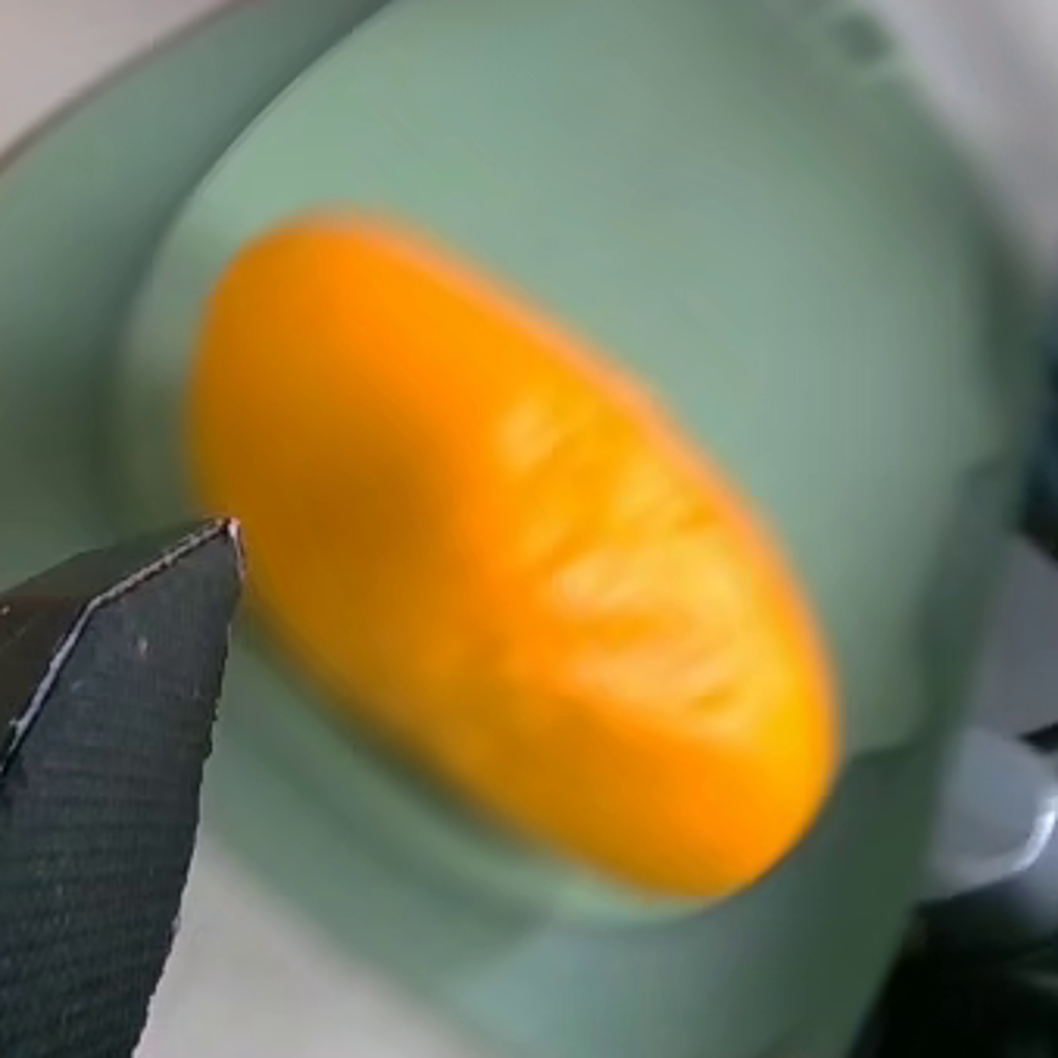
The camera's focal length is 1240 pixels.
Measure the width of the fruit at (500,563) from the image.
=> 5.7 cm
